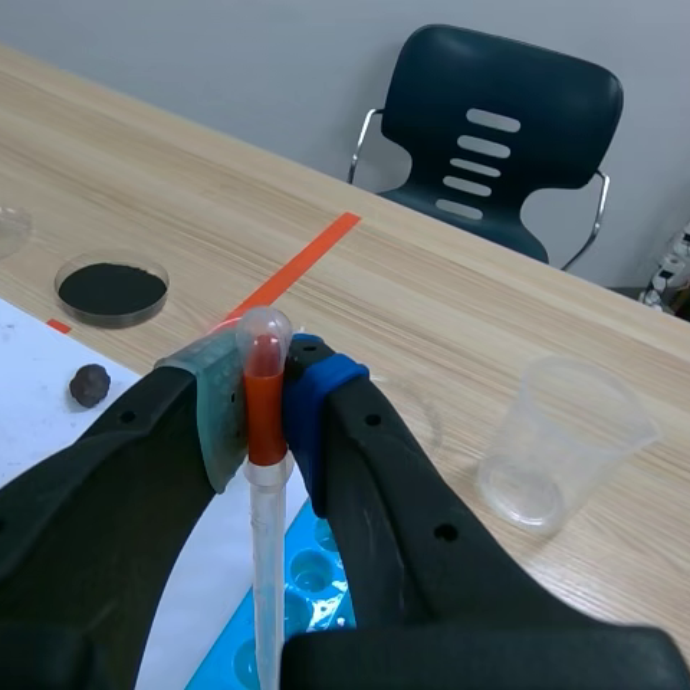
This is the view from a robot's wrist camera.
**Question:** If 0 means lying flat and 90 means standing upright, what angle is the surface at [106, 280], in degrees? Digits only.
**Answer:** 2

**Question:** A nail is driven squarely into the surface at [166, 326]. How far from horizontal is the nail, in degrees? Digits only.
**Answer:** 90

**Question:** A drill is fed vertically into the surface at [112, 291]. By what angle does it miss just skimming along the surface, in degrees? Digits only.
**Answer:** 88

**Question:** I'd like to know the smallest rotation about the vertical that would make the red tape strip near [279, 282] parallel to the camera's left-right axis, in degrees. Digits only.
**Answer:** 63

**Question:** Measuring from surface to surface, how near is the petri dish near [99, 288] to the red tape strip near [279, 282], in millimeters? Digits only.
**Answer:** 52

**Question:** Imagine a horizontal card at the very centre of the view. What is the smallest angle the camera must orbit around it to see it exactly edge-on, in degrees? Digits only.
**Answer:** 42

